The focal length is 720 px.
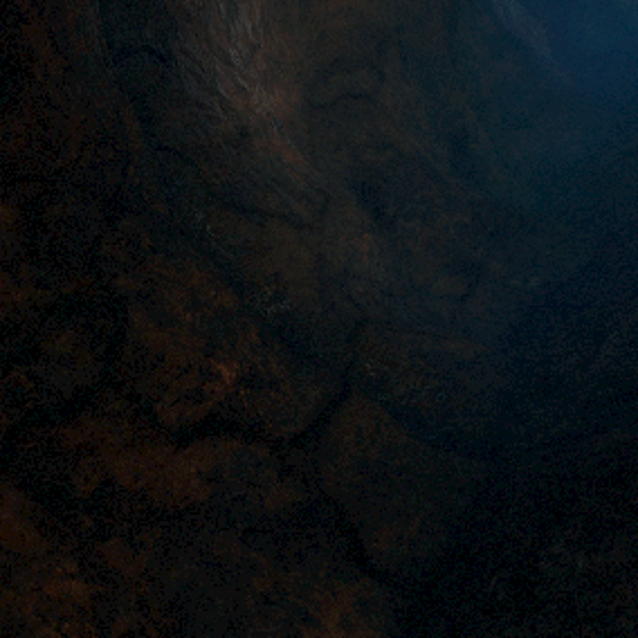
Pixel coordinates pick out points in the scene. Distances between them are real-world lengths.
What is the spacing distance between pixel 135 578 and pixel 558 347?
420 cm

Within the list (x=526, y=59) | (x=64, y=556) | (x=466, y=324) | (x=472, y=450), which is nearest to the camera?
(x=64, y=556)

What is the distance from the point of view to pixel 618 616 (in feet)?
11.8

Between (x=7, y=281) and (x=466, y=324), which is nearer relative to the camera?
(x=7, y=281)

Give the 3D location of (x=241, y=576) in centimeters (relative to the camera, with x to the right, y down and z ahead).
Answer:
(-45, 150, 403)

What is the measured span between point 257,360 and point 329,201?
245 centimetres

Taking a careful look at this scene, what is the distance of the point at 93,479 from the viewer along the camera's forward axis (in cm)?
368

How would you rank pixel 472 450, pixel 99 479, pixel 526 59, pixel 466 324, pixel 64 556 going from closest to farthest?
pixel 64 556, pixel 99 479, pixel 472 450, pixel 466 324, pixel 526 59

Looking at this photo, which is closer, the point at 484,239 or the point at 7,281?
the point at 7,281

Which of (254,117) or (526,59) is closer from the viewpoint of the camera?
(254,117)

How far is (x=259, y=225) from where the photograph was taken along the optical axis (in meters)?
6.20

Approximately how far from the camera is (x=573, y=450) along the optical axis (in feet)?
16.0

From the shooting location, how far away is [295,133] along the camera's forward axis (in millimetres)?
7650

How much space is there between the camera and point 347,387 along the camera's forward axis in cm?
546

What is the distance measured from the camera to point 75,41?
4.67 metres

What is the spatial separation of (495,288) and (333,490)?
14.0 feet

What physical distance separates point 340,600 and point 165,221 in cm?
285

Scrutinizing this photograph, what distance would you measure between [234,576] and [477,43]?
12.1 meters

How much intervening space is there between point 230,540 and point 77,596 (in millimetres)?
1183

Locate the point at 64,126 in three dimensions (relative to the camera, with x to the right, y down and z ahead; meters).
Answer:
(-1.60, -1.19, 4.43)

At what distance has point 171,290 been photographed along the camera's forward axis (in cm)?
472

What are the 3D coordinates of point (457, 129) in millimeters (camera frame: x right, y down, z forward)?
(1885, -2687, 11510)

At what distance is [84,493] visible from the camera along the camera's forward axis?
143 inches
